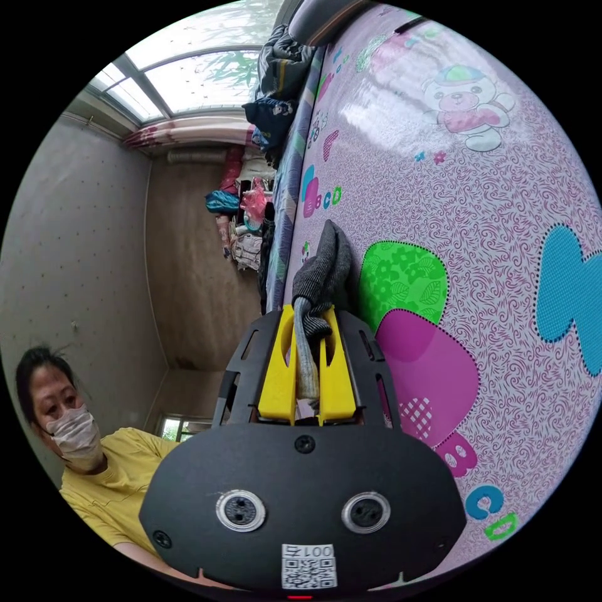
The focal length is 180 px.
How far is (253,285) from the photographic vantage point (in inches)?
108.15

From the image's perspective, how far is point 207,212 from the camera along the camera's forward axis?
2113 mm

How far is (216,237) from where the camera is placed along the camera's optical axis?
7.506 feet

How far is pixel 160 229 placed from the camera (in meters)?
2.015

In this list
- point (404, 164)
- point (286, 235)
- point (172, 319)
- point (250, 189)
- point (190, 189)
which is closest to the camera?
point (404, 164)

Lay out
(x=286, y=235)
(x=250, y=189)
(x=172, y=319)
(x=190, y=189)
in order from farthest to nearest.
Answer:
(x=172, y=319)
(x=190, y=189)
(x=250, y=189)
(x=286, y=235)

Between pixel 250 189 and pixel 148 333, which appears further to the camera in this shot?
pixel 148 333

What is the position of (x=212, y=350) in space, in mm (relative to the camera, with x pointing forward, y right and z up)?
(3069, -1745, -831)

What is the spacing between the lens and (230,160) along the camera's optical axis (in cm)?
164.7

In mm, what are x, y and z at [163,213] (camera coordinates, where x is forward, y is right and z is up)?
(1938, -2082, 1388)

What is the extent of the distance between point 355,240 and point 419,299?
0.484ft

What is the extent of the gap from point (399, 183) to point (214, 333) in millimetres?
3329

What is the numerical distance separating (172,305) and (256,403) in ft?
10.779

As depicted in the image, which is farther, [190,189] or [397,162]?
[190,189]

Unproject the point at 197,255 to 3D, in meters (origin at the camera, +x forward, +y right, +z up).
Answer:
(2.329, -1.590, 0.769)

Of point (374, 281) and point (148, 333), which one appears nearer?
point (374, 281)

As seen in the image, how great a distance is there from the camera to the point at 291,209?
637 mm

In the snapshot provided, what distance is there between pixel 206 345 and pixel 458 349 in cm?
354.9

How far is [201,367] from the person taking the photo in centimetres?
315.8

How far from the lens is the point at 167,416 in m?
2.148

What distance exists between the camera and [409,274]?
6.20 inches

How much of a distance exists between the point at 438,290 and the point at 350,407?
12.7 cm

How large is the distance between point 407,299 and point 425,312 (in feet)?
0.085
